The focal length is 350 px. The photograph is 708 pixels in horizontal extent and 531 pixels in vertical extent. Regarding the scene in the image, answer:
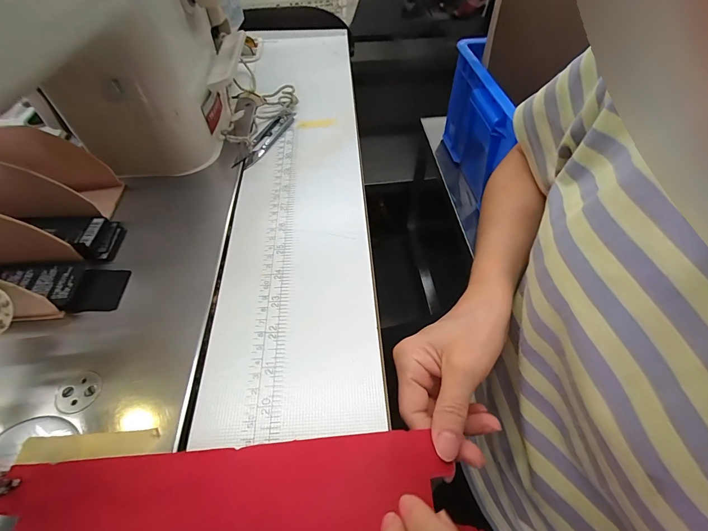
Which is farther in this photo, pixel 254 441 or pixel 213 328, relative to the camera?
pixel 213 328

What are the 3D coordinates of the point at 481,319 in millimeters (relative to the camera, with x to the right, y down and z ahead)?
(86, 37, 236)

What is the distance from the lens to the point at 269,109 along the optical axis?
41.8 centimetres

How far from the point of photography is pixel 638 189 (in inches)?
7.18

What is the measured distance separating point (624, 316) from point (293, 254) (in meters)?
0.22

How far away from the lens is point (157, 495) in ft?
0.62

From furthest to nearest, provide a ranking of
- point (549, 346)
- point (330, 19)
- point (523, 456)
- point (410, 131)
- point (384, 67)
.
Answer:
point (384, 67) > point (410, 131) > point (330, 19) > point (523, 456) > point (549, 346)

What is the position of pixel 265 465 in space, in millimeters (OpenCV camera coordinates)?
(-51, 114, 200)

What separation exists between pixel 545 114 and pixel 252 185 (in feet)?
0.88

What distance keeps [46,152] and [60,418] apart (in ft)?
0.74

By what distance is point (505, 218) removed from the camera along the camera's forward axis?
315 millimetres

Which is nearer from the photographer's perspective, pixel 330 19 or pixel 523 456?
pixel 523 456

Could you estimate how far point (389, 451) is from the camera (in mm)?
205

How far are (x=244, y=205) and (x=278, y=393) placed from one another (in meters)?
0.18

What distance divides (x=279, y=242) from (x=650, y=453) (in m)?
0.26

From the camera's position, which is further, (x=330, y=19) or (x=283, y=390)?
(x=330, y=19)

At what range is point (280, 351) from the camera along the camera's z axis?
0.794 ft

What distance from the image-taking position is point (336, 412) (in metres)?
0.22

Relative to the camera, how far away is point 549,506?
232 mm

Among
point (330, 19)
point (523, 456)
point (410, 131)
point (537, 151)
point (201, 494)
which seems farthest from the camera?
point (410, 131)

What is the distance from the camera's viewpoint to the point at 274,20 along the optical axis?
0.57 m

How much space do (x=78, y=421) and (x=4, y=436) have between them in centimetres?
3.7

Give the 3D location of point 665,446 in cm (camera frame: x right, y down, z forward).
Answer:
(13.2, 7.7, 14.8)
